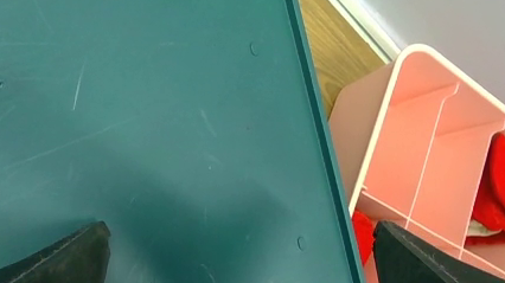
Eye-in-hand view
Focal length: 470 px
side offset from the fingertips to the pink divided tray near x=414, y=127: 13.4 cm right
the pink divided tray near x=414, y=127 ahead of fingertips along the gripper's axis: 18.8 cm
